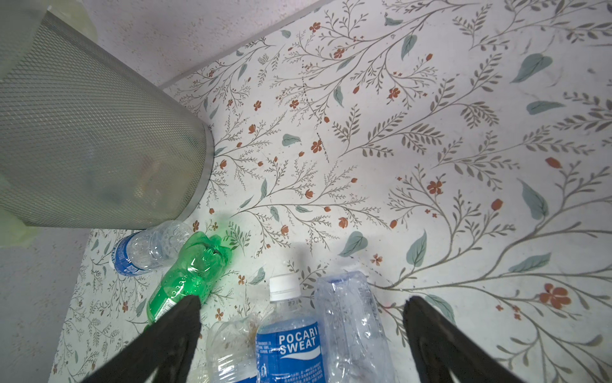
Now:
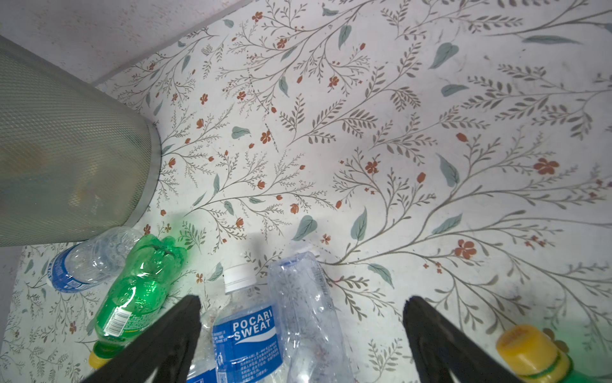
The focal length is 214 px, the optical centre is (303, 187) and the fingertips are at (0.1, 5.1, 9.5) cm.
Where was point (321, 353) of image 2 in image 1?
out of view
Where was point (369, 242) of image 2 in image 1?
[428, 269]
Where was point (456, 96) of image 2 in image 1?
[547, 115]
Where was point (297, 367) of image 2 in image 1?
out of view
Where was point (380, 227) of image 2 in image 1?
[443, 254]
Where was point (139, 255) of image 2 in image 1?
[191, 251]
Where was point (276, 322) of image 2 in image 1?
[321, 342]
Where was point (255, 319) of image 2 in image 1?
[301, 335]
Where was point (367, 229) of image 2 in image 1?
[426, 255]
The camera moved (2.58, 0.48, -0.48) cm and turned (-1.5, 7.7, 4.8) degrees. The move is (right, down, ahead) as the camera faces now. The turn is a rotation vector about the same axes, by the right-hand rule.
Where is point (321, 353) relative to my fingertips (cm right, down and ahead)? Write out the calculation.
In image 1: out of view, so can't triangulate
Estimated depth ≈ 20.2 cm
Right of the camera ≈ 1.7 cm
Down from the camera ≈ 14.6 cm
Offset = (right, down, depth) - fingertips = (1.7, 14.6, 20.2) - (0.1, 5.1, 9.5) = (1.6, 9.5, 10.7) cm
Is that point where the fingertips would close? no
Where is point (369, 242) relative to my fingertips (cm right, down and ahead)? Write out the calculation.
In image 1: (428, 269)
Lens distortion: small
With the camera's turn undone = (428, 269) rotated by (1.5, -7.7, -4.8) degrees = (397, 249)
Shift in x = 397 - 369 = 28 px
Pixels from centre = 397 - 303 = 94 px
Depth = (focal length × move right - pixels from centre × move ahead) / shift = (214 × 2.58 - 94 × (-0.48)) / 28 = (552.12 - (-45.12)) / 28 = 597.24 / 28 = 21.3 cm
Right of the camera ≈ 6.6 cm
Down from the camera ≈ 5.0 cm
Offset = (right, down, depth) - fingertips = (6.6, 5.0, 21.3) - (0.1, 5.1, 9.5) = (6.5, -0.1, 11.8) cm
Is that point where the fingertips would close? no
